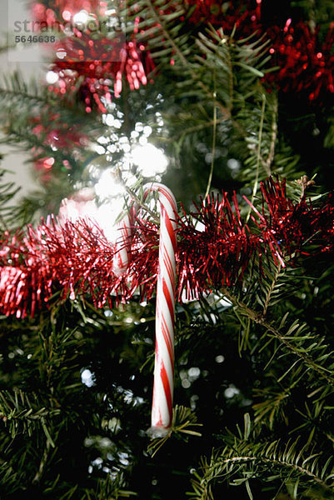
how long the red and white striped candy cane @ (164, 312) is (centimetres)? About 14.2 centimeters
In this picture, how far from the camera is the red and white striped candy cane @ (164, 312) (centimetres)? About 30.6 centimeters
